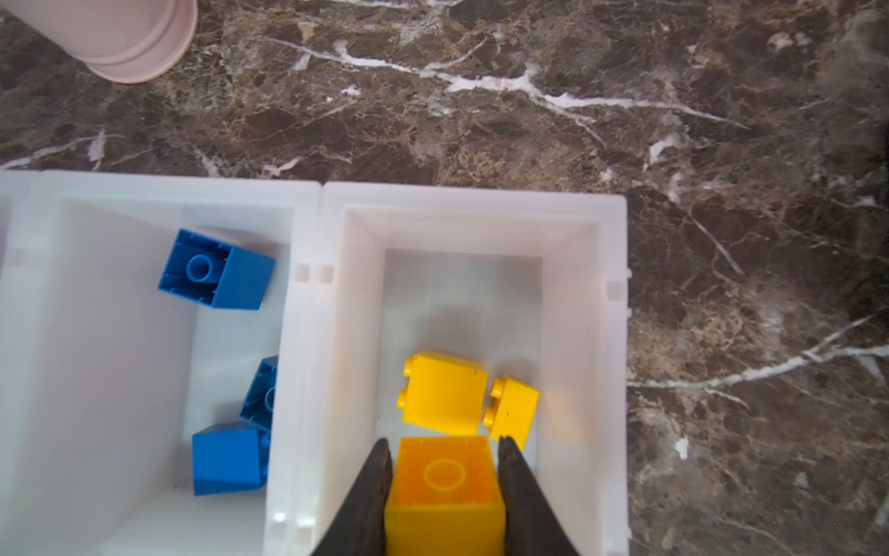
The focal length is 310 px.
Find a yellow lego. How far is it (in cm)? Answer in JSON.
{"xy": [446, 508], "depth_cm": 6.6}
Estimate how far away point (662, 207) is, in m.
0.199
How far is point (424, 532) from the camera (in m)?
0.067
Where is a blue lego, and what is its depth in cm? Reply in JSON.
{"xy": [214, 273], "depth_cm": 16.2}
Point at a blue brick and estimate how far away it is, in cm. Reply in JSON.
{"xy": [257, 406], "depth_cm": 17.6}
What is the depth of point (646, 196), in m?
0.200
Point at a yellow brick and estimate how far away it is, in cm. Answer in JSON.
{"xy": [507, 418], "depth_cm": 17.2}
